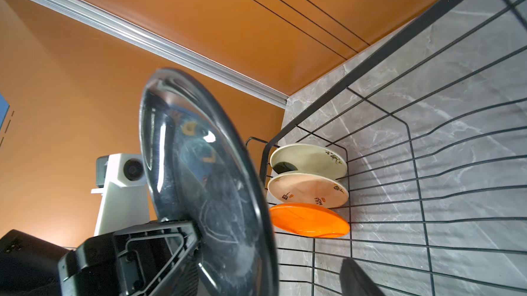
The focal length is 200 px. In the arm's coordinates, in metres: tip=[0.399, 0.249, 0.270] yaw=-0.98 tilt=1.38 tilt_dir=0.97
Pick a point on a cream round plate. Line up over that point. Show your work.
Cream round plate: at (305, 188)
Where the gripper would land: (507, 294)
Offset right in the image ≈ -0.188 m
Offset up in the image ≈ 0.184 m
Image right, in the arm's axes = (cos(yaw), sin(yaw)) = (cos(-0.98), sin(-0.98)) = (0.557, -0.830)
Image up, in the arm's axes = (-sin(yaw), cos(yaw)) = (0.830, 0.557)
Move = offset right × image right + offset up × image up = -0.188 × (0.557, -0.830) + 0.184 × (0.830, 0.557) = (0.048, 0.259) m
New position = tip + move = (0.399, 0.249) + (0.048, 0.259) = (0.447, 0.508) m
Distance to move = √(0.048² + 0.259²) = 0.263 m
Lined up before the move (within 0.02 m)? 0.263 ≥ 0.02, so no
